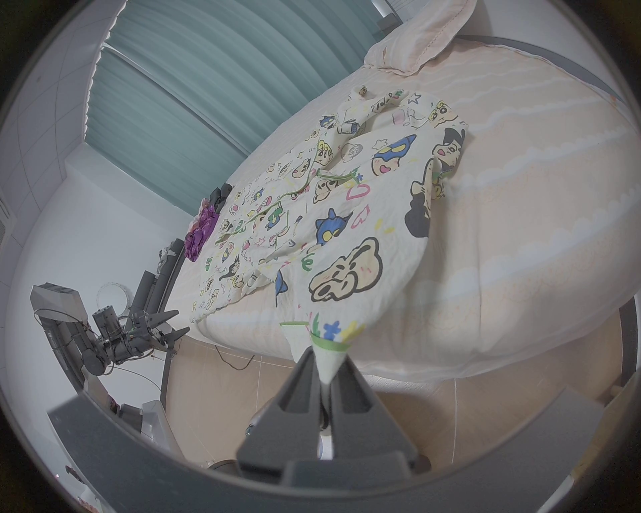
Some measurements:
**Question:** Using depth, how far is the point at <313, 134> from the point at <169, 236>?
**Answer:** roughly 283.9 centimetres

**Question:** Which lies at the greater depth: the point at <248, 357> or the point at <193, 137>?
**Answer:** the point at <193, 137>

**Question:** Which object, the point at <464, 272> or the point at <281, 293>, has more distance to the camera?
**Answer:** the point at <281, 293>

